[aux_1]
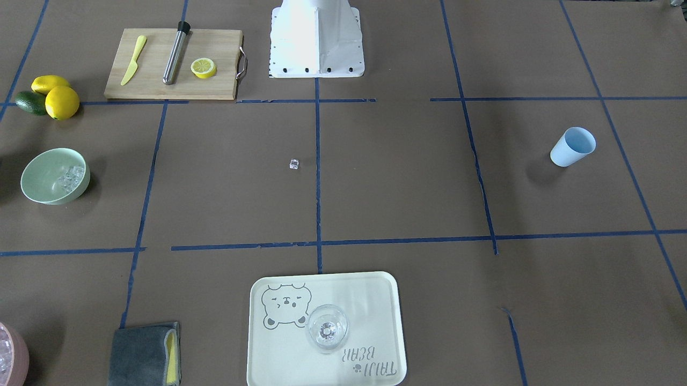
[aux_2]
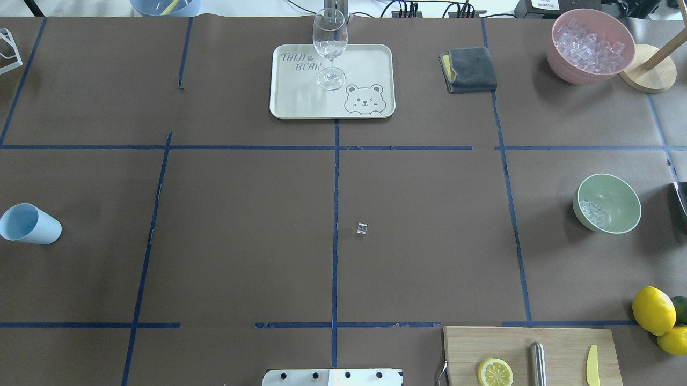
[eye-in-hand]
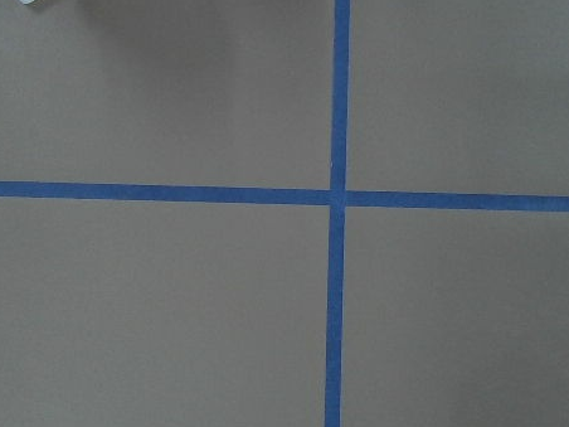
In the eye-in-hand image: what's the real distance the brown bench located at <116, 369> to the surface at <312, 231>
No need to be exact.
155 millimeters
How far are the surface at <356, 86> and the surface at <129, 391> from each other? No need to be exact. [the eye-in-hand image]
245 millimeters
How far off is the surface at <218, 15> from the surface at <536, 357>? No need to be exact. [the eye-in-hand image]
299 millimeters
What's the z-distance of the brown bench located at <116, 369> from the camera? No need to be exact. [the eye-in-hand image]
371 millimeters
